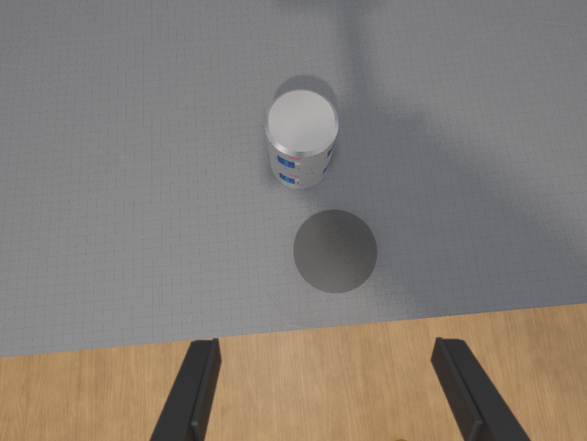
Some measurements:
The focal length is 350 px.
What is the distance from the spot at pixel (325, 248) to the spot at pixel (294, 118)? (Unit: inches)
6 inches.
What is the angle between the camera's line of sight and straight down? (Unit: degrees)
12 deg.
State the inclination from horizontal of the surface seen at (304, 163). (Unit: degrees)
90 deg.
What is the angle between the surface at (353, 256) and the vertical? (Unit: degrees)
90 deg.
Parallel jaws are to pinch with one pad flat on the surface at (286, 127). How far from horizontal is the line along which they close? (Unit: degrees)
90 deg.
